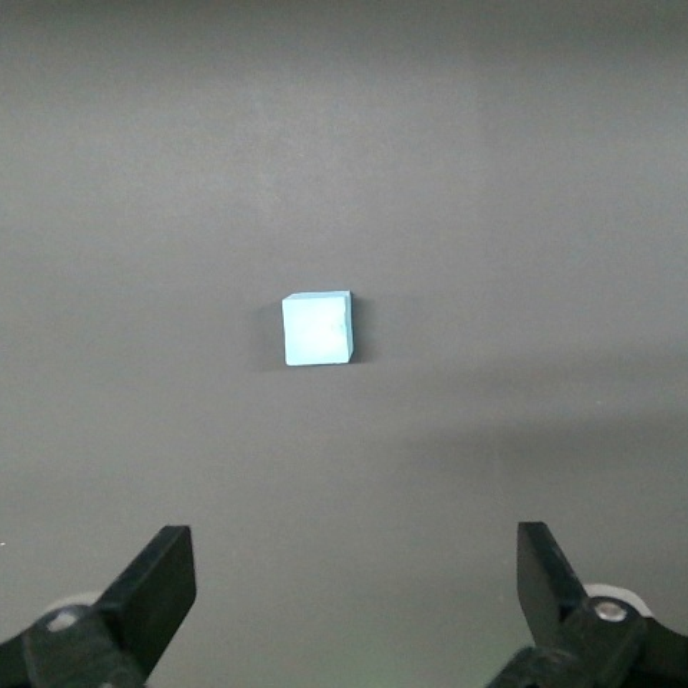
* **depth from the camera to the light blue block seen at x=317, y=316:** 51 cm.
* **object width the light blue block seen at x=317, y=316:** 6 cm.
